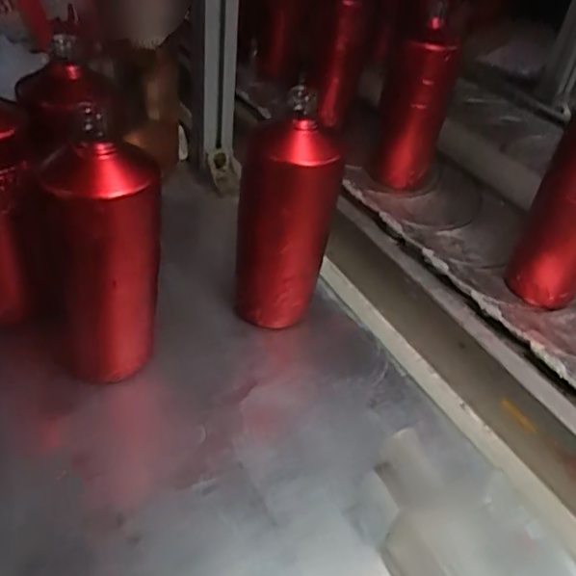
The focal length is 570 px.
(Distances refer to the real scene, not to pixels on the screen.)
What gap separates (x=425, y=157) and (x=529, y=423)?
40.2 centimetres

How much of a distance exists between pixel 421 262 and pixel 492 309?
90mm

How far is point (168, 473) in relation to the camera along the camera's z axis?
407 mm

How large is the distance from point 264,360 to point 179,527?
0.17m

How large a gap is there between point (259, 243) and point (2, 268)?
0.27 m

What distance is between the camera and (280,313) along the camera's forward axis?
0.54 metres

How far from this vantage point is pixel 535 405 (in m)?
0.47

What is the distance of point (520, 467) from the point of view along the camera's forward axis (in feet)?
1.61

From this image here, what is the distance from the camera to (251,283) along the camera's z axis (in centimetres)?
52.6

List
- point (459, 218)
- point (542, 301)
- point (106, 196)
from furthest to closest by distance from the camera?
point (459, 218) → point (542, 301) → point (106, 196)

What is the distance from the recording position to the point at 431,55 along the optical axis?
0.69 metres

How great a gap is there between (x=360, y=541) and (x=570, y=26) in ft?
3.55

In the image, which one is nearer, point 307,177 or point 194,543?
point 194,543

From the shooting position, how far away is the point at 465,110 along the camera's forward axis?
103.7 centimetres

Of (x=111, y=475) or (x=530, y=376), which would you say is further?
(x=530, y=376)

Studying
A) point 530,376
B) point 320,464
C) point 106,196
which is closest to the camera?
point 106,196

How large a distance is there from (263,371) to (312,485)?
11.5cm

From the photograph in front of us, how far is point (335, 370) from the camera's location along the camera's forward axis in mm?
516

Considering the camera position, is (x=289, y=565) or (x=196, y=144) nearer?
(x=289, y=565)

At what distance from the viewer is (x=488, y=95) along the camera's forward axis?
1111mm

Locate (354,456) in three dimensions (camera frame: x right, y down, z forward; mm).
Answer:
(53, 133, 448)

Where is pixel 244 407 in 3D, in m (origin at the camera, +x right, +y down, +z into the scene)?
(-0.036, 0.099, 0.468)

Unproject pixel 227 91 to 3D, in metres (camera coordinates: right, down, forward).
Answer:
(-0.082, -0.267, 0.767)
